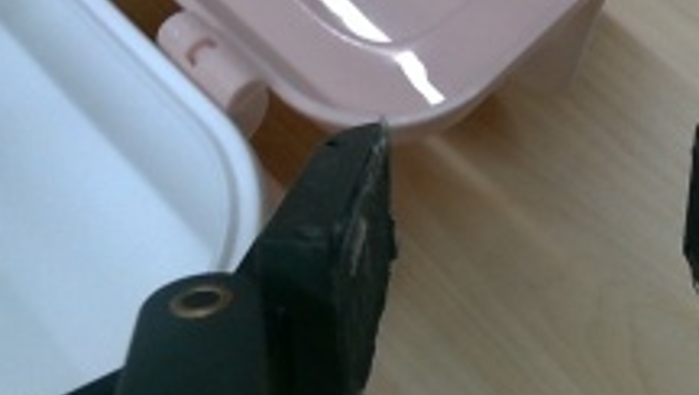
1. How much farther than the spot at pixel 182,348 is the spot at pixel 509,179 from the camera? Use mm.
173
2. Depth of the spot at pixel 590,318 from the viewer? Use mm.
224
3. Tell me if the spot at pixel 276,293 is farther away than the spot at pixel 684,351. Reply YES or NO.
NO
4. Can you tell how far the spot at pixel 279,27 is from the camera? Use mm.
152
